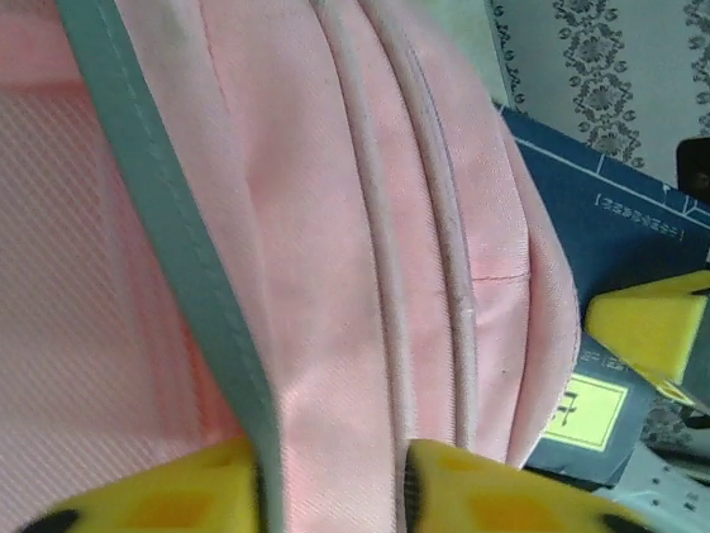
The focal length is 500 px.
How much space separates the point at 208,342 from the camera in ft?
0.246

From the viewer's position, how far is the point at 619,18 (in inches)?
23.50

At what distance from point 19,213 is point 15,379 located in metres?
0.030

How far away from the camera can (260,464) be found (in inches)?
3.07

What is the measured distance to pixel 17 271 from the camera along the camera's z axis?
0.086 metres

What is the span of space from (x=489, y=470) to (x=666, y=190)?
182 mm

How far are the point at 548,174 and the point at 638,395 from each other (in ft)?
0.350

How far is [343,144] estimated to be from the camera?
0.369 feet

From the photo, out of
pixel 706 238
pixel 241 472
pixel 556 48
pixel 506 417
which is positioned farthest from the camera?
pixel 556 48

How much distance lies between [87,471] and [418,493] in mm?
61

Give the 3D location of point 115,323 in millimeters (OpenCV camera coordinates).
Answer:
(-44, 10, 89)

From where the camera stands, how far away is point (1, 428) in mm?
87

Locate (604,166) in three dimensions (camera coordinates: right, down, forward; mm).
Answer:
(98, -39, 199)

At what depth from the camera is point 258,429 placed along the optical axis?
76 mm

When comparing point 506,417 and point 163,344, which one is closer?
point 163,344

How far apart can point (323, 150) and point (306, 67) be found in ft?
0.063

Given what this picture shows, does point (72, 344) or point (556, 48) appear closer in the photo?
point (72, 344)

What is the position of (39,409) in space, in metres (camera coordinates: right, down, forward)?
(-0.058, 0.026, 0.088)

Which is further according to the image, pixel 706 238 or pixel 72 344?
pixel 706 238

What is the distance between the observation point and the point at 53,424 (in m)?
0.088

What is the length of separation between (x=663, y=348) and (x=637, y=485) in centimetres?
31.8

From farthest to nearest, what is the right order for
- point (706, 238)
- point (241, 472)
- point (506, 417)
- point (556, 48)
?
point (556, 48) > point (706, 238) > point (506, 417) > point (241, 472)

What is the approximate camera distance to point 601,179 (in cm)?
19.9
